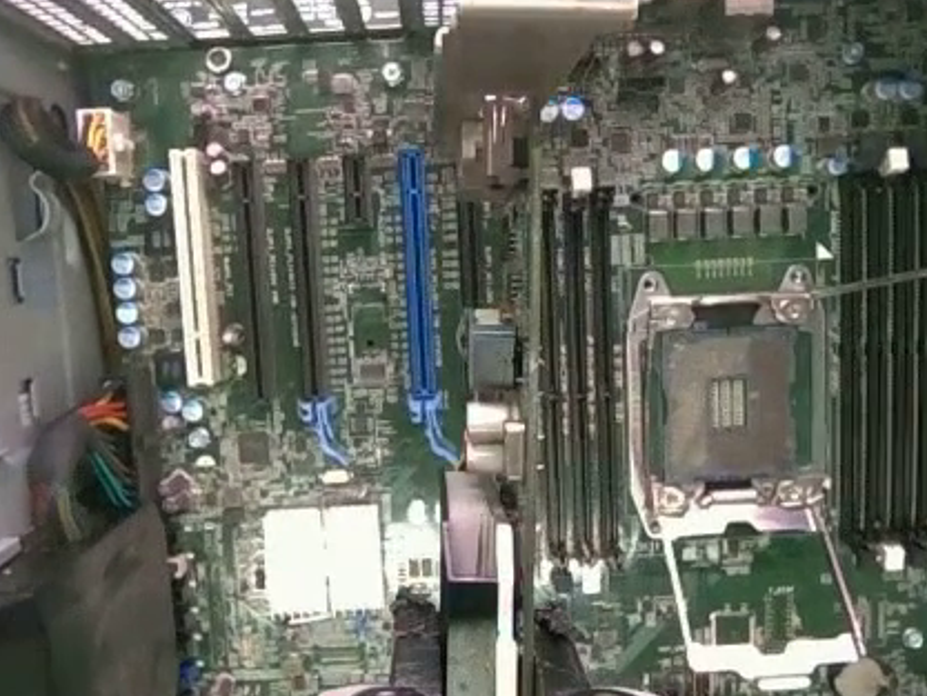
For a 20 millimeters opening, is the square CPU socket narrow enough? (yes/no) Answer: No.
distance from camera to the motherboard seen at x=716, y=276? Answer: 330 millimeters.
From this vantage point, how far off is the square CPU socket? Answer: 334 millimeters.
